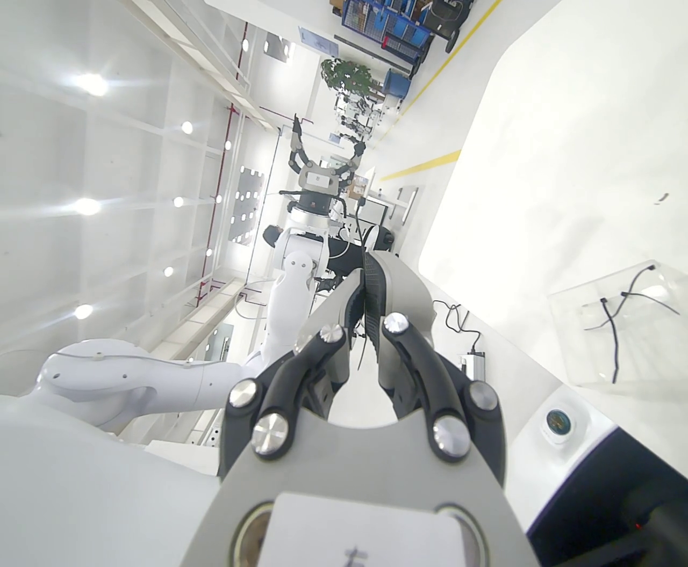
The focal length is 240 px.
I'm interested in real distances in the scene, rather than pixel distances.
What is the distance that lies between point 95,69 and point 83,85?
309mm

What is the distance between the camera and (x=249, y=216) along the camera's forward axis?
7.03 m

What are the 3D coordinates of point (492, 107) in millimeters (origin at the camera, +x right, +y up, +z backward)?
(299, 371, -560)

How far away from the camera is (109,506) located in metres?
0.21

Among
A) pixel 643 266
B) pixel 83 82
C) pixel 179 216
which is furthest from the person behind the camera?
pixel 179 216

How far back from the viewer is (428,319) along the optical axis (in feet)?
0.32

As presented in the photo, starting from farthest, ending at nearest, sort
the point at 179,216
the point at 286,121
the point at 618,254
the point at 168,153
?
the point at 286,121, the point at 179,216, the point at 168,153, the point at 618,254

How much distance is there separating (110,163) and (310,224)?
5.63m

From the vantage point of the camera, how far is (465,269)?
1.612 feet

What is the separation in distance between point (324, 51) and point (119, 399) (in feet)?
17.21

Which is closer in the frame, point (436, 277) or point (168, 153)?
point (436, 277)

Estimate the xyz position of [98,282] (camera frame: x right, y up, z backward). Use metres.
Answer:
(-4.689, -0.307, -4.223)

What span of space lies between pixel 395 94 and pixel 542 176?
16.307ft

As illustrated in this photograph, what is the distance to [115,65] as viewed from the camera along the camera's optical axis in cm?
366.9

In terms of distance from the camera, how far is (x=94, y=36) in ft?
10.85

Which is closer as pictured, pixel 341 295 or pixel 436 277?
pixel 341 295

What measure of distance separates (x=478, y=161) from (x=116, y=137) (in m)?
5.84

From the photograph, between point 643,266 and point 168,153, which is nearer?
point 643,266

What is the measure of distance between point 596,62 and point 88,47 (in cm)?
578.9

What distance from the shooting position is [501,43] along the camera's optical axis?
6.456 ft

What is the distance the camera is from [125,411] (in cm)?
38.4

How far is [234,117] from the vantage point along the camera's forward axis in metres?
6.43

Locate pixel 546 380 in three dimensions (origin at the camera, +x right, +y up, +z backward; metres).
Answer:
(0.714, -0.455, -0.940)
